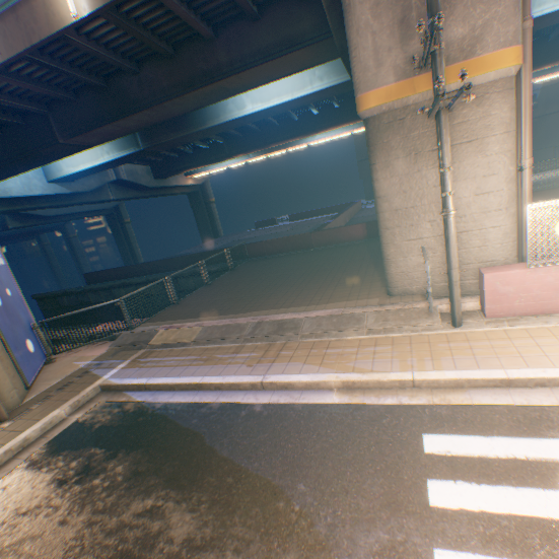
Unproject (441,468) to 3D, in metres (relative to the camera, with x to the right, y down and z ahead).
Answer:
(2.00, 2.33, 3.80)

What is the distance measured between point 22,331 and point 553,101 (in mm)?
53213

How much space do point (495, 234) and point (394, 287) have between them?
2591mm

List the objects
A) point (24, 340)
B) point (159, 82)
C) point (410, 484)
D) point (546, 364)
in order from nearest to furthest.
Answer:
1. point (410, 484)
2. point (546, 364)
3. point (24, 340)
4. point (159, 82)

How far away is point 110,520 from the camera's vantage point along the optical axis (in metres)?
4.24

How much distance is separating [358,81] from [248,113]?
11.8 metres

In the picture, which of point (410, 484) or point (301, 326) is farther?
point (301, 326)

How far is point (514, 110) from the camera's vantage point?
6.83 meters

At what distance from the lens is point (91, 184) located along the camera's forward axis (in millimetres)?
27155

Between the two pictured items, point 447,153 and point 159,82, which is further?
point 159,82

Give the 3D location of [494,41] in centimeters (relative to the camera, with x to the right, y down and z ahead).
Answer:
(423, -465, 646)

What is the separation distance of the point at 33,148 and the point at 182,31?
9.87 meters

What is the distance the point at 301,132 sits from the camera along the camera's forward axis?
27.9 m

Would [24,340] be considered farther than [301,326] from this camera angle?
Yes

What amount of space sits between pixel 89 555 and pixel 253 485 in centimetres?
205

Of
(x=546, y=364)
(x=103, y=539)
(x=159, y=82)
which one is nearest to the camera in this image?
(x=103, y=539)

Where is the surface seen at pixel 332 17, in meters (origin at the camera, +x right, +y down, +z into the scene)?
(1.41, -6.81, 8.83)

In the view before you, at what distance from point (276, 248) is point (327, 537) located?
1665 cm

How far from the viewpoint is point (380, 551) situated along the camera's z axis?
10.1 ft

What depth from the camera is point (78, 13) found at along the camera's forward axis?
32.5 ft

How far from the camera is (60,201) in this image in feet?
85.4

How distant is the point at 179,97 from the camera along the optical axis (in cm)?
1333

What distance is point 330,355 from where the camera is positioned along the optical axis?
6710 millimetres
